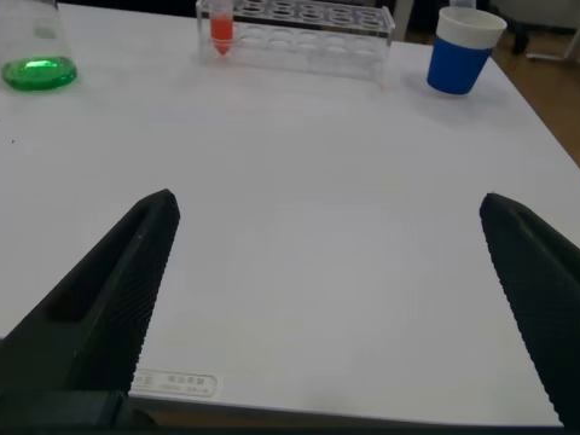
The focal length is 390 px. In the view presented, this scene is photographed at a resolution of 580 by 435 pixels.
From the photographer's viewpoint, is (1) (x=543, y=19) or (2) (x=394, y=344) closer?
(2) (x=394, y=344)

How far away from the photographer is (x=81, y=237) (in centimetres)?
28.6

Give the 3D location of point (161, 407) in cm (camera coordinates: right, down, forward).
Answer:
(-7.0, 10.4, 21.4)

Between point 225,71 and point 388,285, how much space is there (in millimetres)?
358

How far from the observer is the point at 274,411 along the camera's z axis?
0.211 metres

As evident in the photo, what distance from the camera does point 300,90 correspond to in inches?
18.97

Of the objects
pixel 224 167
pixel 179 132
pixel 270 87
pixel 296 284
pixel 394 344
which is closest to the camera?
pixel 394 344

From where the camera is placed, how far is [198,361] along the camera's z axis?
0.743 ft

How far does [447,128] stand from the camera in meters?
0.442

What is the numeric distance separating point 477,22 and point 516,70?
7.912ft

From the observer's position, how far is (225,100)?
448 millimetres

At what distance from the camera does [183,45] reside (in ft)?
1.802

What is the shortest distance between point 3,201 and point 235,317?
0.688 ft

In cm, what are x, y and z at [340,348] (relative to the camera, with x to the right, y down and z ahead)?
(3.1, 8.0, 23.9)

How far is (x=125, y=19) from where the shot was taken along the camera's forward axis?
59.9cm

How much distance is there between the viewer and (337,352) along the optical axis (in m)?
0.237

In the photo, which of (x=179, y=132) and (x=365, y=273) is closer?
(x=365, y=273)

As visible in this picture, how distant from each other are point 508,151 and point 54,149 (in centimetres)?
45.3

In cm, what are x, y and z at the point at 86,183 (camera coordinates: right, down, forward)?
(-16.9, -2.9, 32.9)

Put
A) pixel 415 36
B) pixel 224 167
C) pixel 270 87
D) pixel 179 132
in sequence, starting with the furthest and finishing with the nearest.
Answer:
pixel 415 36
pixel 270 87
pixel 179 132
pixel 224 167

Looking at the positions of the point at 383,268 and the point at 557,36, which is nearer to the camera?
the point at 383,268

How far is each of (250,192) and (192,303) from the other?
0.382 ft

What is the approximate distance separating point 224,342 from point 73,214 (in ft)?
0.532
